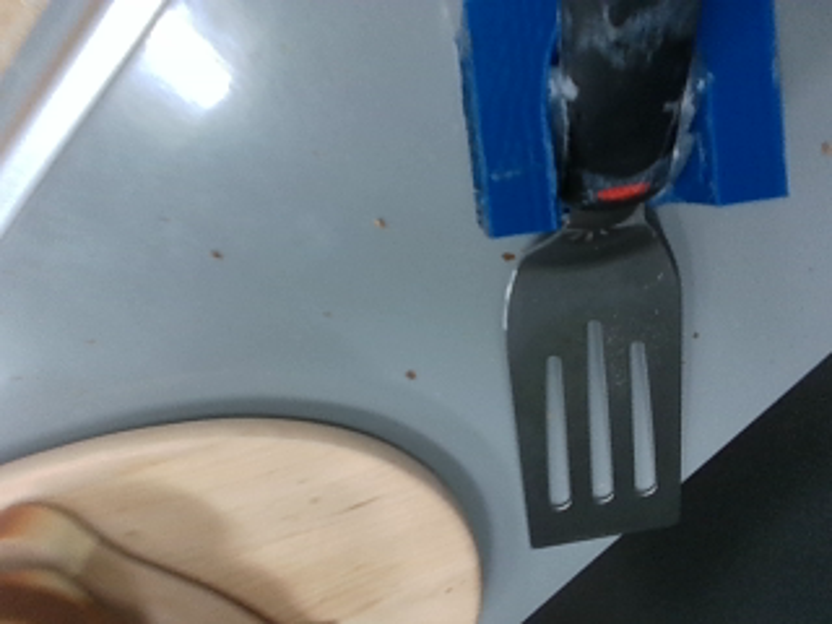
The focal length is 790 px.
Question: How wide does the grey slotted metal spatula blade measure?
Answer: 42 millimetres

